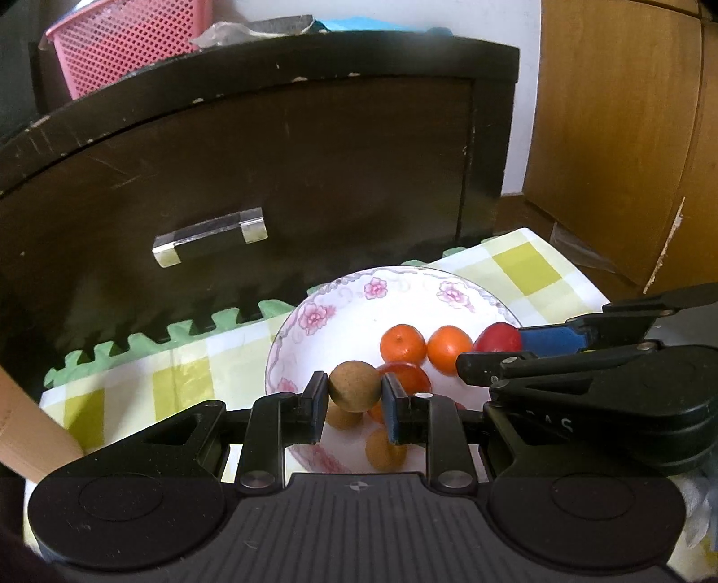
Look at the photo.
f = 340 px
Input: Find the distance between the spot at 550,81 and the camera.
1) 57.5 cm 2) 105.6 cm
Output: 1
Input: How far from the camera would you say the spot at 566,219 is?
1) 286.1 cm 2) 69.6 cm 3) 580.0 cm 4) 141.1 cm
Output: 2
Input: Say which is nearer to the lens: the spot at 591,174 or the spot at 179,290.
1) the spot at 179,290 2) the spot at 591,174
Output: 1
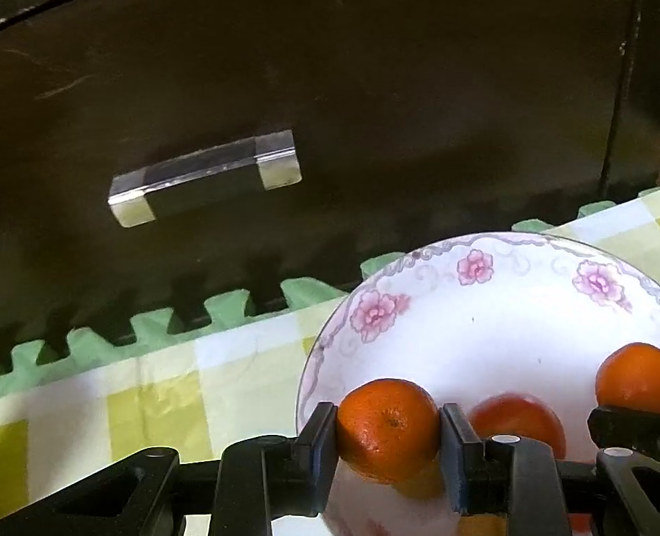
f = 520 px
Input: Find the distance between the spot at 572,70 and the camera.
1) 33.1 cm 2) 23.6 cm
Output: 2
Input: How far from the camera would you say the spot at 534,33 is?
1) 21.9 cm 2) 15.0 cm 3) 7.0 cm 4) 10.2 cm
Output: 1
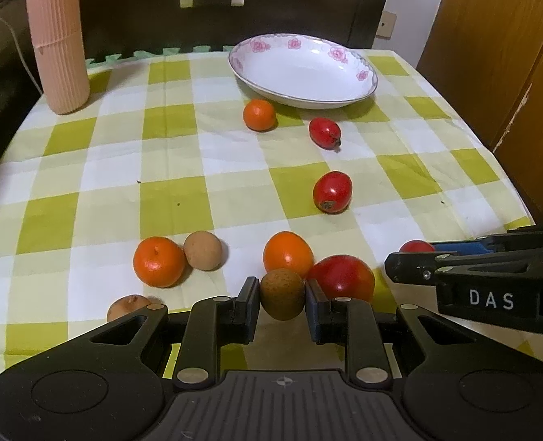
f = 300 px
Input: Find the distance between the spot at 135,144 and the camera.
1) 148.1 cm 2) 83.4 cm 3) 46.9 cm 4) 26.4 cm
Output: 4
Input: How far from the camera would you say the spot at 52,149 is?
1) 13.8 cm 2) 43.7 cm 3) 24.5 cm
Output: 3
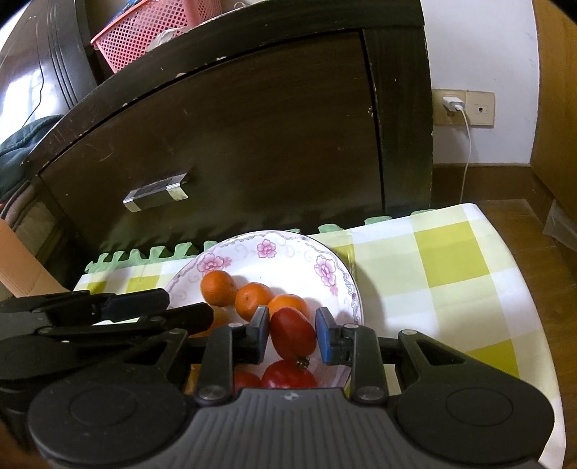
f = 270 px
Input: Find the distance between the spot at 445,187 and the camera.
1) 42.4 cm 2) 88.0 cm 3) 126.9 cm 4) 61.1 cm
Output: 4
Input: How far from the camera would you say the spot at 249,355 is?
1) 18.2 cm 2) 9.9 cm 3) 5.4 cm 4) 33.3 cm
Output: 2
